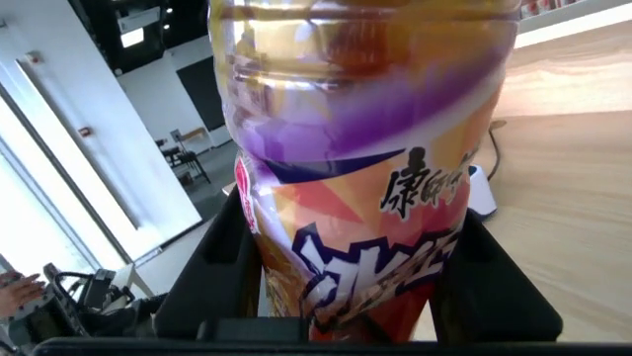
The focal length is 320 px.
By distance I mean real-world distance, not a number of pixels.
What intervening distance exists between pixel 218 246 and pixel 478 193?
0.384 metres

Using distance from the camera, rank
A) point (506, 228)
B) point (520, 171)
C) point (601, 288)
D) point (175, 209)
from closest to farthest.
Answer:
1. point (601, 288)
2. point (506, 228)
3. point (520, 171)
4. point (175, 209)

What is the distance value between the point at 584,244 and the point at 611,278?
4.5cm

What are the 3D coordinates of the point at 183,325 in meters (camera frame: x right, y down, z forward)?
(-0.026, 0.029, 0.065)

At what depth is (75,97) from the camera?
265.5 cm

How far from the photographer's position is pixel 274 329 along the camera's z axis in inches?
2.44

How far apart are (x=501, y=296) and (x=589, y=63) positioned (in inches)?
24.71

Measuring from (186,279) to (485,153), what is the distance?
1.931 feet

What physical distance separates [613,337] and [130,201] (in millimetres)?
3325

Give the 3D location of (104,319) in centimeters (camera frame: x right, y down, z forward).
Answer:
(-28.8, 19.2, 45.3)

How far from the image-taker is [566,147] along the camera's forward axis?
0.465 metres

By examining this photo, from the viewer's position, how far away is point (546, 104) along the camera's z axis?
59.7 centimetres

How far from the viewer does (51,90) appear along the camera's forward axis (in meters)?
2.593

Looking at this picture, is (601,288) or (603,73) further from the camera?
(603,73)

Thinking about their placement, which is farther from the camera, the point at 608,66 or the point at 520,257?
the point at 608,66

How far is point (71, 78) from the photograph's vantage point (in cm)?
263.0

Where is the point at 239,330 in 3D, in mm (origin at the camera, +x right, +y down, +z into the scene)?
(-14, 29, 62)

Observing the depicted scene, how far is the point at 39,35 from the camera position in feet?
8.280

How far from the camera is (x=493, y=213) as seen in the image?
41.5cm

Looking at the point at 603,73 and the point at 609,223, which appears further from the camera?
the point at 603,73

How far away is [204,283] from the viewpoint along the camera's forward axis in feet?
0.240

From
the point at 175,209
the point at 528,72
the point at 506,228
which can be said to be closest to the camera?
the point at 506,228
